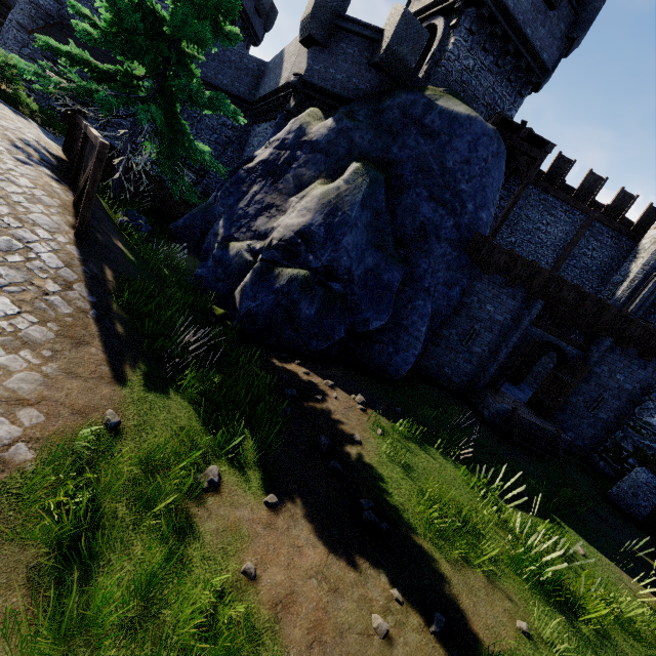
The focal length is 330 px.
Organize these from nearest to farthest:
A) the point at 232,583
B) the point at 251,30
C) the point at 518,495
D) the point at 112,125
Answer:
the point at 232,583 → the point at 518,495 → the point at 112,125 → the point at 251,30

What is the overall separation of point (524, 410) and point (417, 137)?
1114 cm

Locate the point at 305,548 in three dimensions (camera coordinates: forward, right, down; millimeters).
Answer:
(4266, -287, 2873)

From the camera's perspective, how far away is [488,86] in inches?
583

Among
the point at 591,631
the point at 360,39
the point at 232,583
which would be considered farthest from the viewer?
the point at 360,39

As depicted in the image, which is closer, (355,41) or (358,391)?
(358,391)

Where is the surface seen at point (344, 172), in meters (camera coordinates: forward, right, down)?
(11.15, 0.57, -5.28)

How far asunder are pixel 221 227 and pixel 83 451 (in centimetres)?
925

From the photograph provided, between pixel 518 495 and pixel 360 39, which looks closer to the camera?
pixel 518 495

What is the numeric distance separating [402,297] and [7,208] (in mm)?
9992

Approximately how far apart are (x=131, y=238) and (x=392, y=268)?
27.0 feet

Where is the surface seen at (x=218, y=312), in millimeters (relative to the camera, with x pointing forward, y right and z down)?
(9859, -3281, -478)

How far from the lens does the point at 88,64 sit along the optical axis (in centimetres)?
990

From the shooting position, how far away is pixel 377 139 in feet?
38.4

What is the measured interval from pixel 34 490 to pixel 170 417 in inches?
73.2

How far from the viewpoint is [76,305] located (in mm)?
5453

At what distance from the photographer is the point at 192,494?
419cm

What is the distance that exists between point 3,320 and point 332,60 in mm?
14519

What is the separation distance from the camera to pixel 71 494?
3322mm

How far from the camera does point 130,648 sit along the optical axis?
2707mm

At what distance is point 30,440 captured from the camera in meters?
3.52

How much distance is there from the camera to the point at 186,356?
6320mm

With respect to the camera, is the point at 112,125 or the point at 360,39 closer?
the point at 360,39
